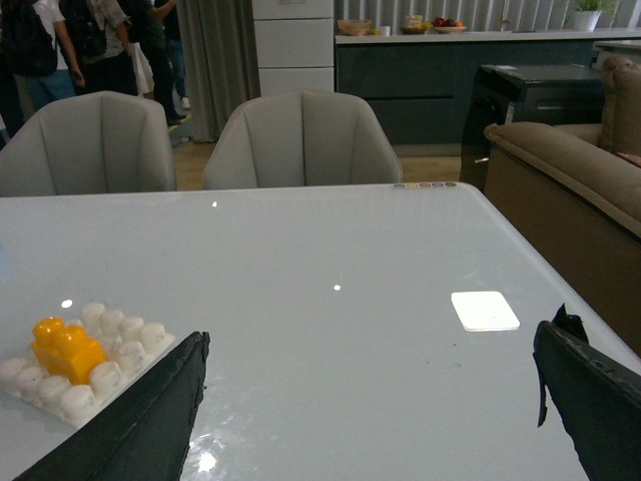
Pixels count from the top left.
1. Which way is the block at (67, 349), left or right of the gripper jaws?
Left.
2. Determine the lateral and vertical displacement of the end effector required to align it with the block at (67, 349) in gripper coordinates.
Left 25.3 cm, down 20.8 cm.
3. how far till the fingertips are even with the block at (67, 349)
Approximately 20.3 cm.
